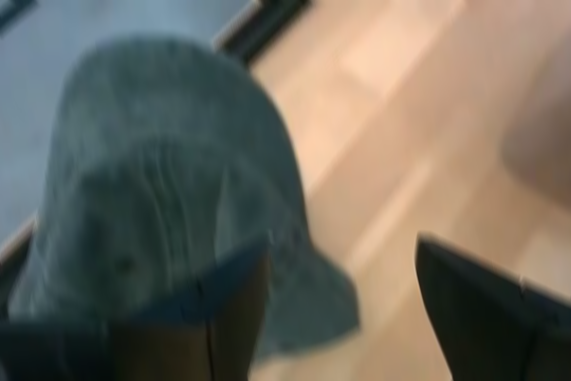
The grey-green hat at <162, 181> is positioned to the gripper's left.
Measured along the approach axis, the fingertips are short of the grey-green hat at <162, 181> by 8.2 centimeters.
